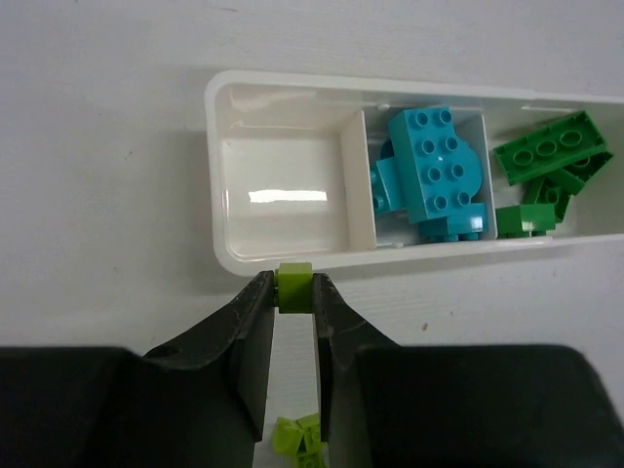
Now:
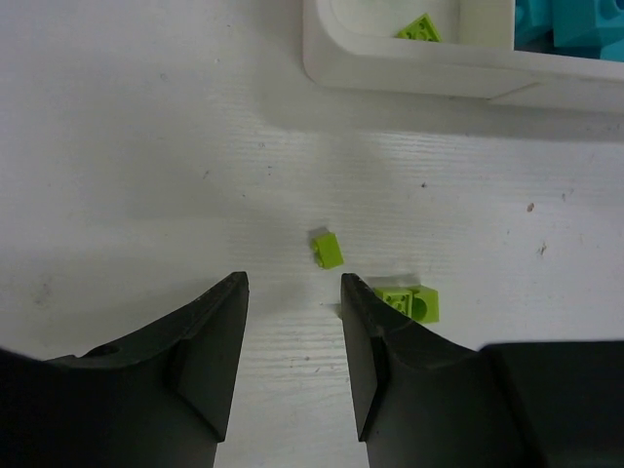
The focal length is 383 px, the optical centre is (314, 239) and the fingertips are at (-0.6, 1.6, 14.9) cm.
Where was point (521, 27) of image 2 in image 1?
[384, 211]
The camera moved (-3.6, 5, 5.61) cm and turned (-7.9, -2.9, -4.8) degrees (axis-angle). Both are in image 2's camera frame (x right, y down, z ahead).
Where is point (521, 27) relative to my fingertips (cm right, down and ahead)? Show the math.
Same point in image 1: (384, 211)
Lens distortion: small
With the camera's turn undone = (384, 211) rotated by (7.9, 2.9, 4.8) degrees = (410, 163)
Parallax in y = 163 - 27 = 136 px
Pixels from centre = 163 - 239 = -76 px
Depth = (focal length * move down - pixels from centre * move ahead) / parallax = (383 * 5 - (-76) * 5.61) / 136 = (1915 - (-426.36)) / 136 = 2341.36 / 136 = 17.2 cm
Right of the camera ≈ 9.4 cm
Down from the camera ≈ -9.6 cm
From the fingertips = (right, down, depth) - fingertips = (9.4, -9.6, 17.2) - (-0.6, 1.6, 14.9) = (10.0, -11.2, 2.3) cm
Is that point where the fingertips would close? no
